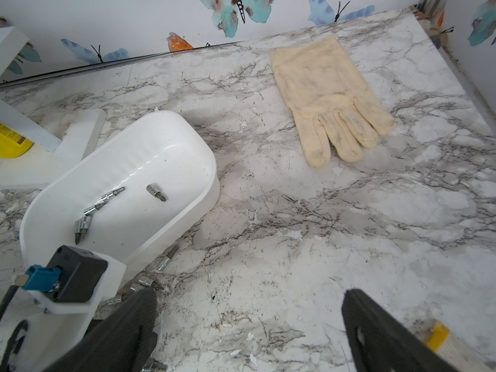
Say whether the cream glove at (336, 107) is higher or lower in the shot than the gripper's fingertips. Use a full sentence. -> The cream glove at (336, 107) is higher in the shot.
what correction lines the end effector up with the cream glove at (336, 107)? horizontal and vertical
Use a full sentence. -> Depth aside, aligning with the cream glove at (336, 107) needs a move of 142 millimetres right and 42 millimetres up.
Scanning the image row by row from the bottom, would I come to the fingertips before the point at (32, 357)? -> No.
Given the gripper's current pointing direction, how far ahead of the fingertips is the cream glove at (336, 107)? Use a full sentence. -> The axial distance from the jaws to the cream glove at (336, 107) is 281 millimetres.
